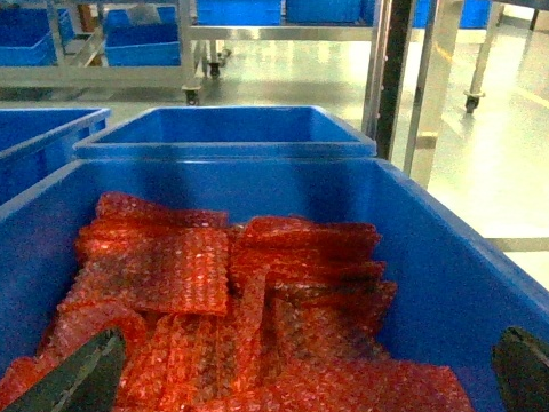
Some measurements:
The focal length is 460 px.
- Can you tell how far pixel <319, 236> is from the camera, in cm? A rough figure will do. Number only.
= 44
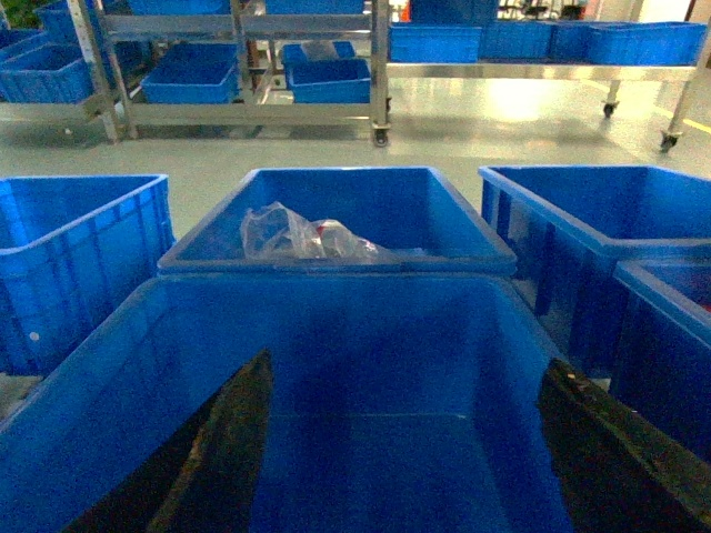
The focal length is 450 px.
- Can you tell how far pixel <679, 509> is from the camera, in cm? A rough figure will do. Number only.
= 6
